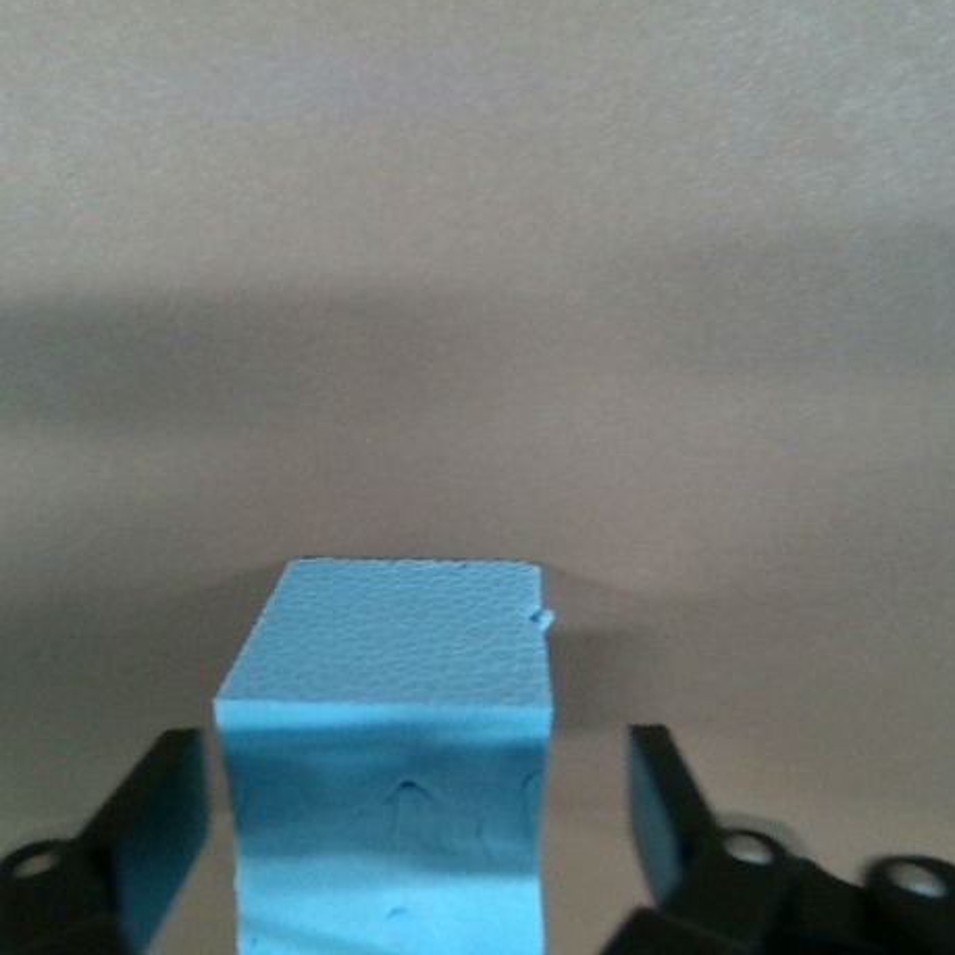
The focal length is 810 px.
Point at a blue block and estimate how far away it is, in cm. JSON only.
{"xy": [385, 706], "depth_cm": 13.3}
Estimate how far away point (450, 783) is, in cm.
13.6
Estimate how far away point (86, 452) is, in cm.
19.0
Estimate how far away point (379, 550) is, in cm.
19.2
